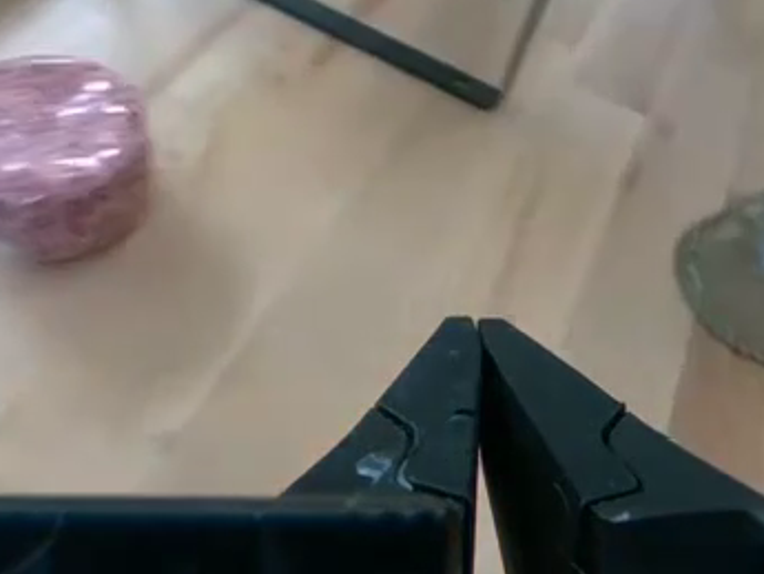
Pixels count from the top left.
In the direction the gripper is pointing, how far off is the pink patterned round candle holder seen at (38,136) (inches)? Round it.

4

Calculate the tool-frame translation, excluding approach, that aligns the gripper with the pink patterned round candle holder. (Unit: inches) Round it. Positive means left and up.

[5, 1]

